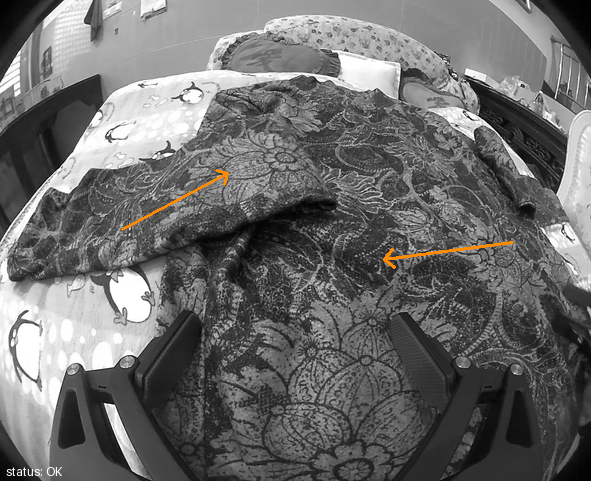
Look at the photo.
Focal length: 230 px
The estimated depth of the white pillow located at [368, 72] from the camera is 62.0 cm.
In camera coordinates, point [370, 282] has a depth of 12.3 cm.
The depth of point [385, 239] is 12.5 cm.
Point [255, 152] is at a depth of 15.9 cm.
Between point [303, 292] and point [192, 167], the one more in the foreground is point [303, 292].
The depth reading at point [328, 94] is 25.2 cm.
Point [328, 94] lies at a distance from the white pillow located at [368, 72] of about 61.7 cm.
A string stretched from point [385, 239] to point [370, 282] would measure 2.6 cm.
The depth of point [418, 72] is 65.4 cm.
